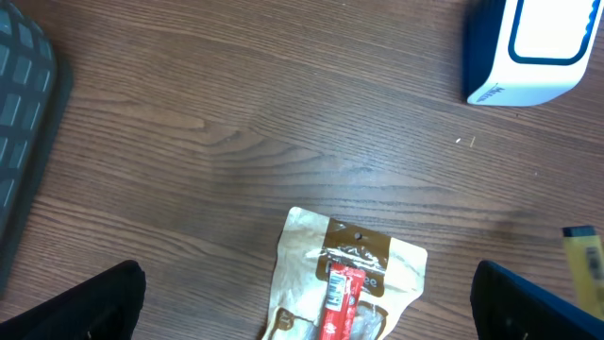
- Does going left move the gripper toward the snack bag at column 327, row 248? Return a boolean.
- false
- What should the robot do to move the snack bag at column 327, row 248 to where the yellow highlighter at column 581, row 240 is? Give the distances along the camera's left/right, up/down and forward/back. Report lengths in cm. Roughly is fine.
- 21 cm right, 2 cm up, 6 cm back
